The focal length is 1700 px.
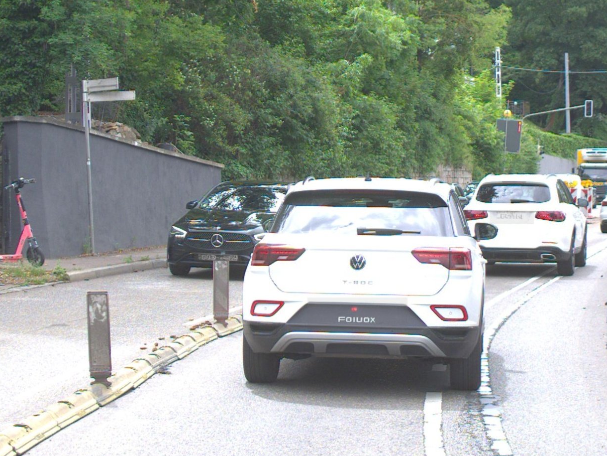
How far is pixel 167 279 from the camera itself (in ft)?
80.5

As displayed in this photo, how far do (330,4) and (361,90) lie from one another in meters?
2.75

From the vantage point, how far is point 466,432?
424 inches

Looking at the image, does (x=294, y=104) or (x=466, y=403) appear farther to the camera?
(x=294, y=104)

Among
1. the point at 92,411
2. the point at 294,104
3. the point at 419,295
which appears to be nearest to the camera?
the point at 92,411

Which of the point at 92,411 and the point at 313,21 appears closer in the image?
the point at 92,411

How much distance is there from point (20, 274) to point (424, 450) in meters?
13.6

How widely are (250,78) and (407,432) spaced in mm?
28743

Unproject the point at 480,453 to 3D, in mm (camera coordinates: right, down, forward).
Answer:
(1025, 1292, 9916)

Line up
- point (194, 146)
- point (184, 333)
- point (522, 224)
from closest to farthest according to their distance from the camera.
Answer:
point (184, 333) → point (522, 224) → point (194, 146)

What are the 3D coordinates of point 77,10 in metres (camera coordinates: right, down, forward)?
(-3.77, -3.61, 28.31)

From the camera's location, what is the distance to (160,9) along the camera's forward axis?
34.4 meters

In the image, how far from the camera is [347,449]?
32.7 ft

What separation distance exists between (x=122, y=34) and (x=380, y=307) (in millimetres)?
18387

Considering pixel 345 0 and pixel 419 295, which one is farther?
pixel 345 0

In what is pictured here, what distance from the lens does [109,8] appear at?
28715mm

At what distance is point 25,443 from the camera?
943cm

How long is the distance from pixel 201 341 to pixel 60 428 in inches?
201

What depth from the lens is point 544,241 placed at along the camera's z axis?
26628mm

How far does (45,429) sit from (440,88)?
5418 centimetres

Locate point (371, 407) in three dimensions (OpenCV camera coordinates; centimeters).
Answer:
(47, 124, 1187)

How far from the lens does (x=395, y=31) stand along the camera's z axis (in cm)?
4952

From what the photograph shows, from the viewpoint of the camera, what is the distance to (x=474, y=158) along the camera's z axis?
72021 millimetres
